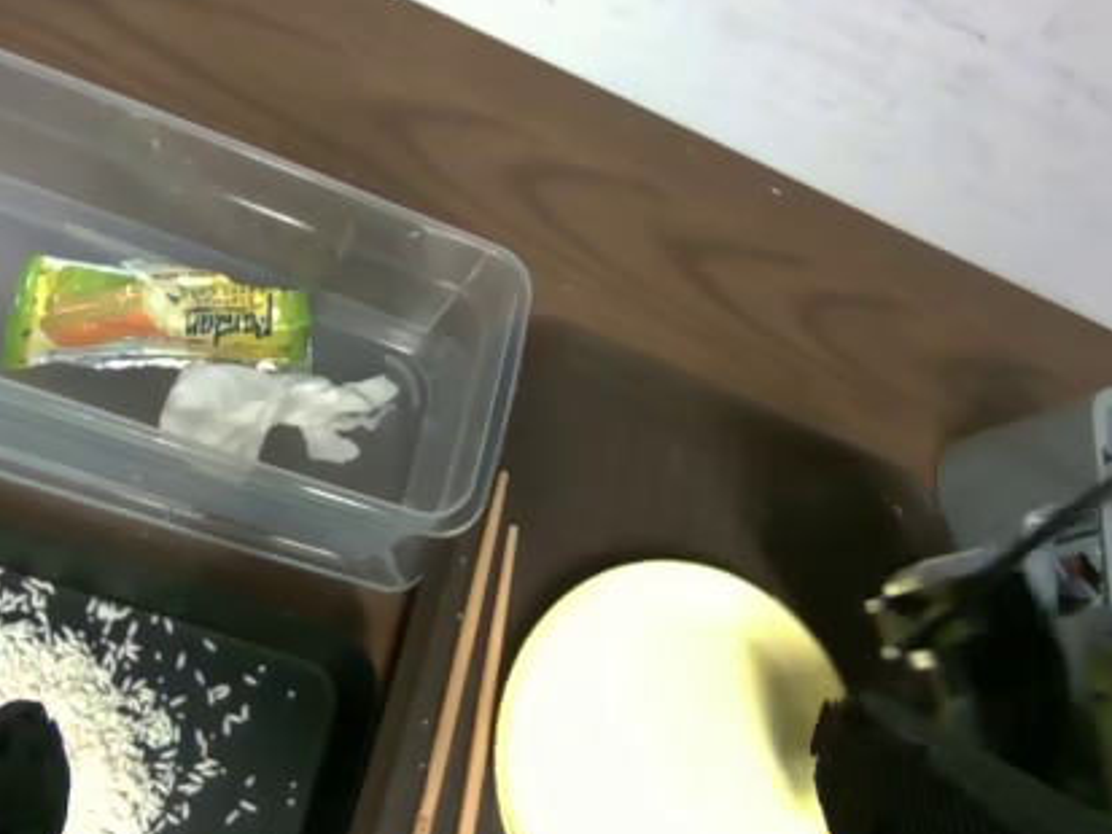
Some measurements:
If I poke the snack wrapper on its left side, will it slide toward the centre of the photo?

Yes

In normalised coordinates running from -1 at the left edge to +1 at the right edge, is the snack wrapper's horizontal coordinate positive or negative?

Negative

